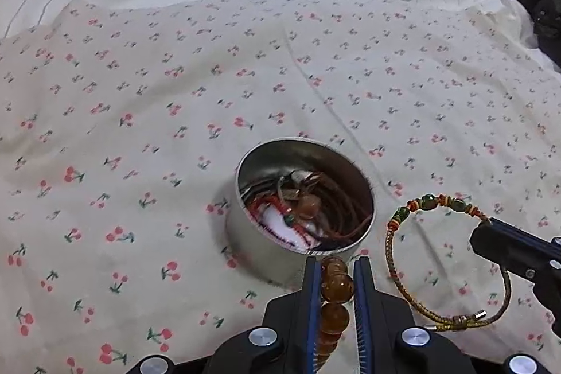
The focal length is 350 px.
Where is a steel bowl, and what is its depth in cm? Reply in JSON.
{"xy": [259, 249], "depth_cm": 20.8}
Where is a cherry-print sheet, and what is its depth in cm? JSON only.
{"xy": [68, 252], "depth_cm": 16.9}
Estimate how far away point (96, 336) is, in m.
0.16
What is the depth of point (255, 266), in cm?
22.3
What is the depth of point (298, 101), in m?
0.34
